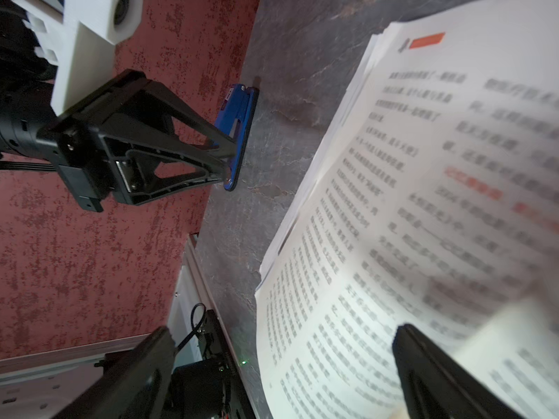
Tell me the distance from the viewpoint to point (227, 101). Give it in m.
0.348
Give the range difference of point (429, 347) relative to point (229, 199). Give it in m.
-0.328
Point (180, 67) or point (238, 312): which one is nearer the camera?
point (238, 312)
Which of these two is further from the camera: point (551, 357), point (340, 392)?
point (340, 392)
